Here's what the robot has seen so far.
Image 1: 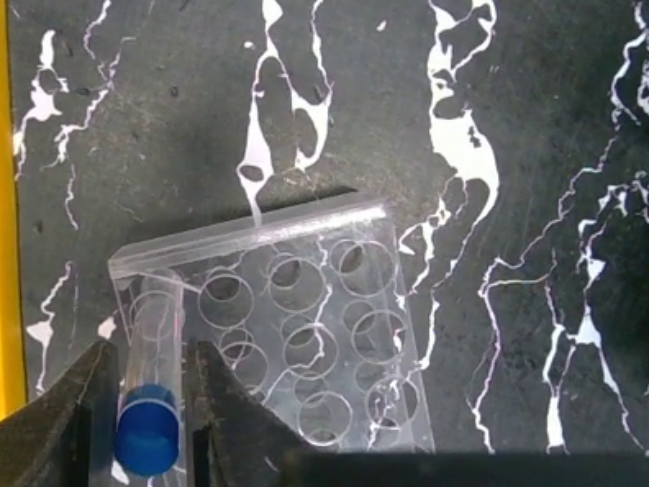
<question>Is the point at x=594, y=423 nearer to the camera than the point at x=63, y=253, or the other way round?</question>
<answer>the point at x=63, y=253</answer>
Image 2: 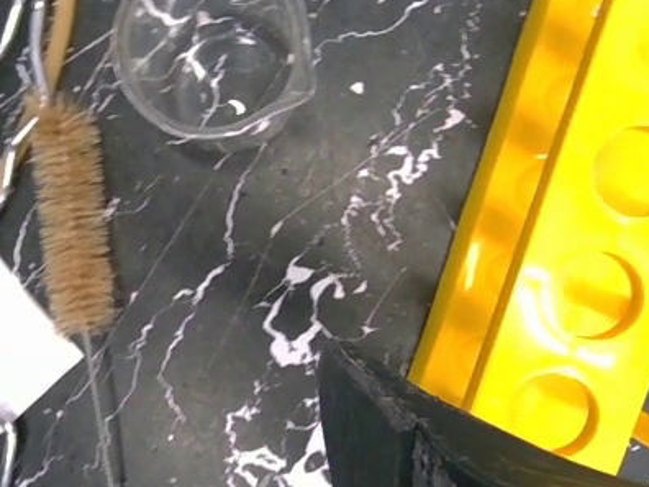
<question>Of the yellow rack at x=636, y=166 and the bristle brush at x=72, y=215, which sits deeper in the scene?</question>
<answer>the bristle brush</answer>
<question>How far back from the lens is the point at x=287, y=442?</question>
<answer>approx. 28.0 cm</answer>
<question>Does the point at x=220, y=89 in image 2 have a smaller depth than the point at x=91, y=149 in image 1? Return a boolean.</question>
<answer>false</answer>
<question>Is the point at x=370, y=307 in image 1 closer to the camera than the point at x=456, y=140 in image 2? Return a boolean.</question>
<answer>true</answer>
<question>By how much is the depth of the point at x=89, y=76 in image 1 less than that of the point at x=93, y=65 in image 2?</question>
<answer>7.0 cm</answer>
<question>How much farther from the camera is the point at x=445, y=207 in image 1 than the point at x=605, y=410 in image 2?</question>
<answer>3.7 cm</answer>
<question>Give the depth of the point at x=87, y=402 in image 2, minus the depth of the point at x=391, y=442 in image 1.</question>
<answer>4.7 cm</answer>
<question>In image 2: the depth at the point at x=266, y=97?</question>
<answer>approx. 27.7 cm</answer>
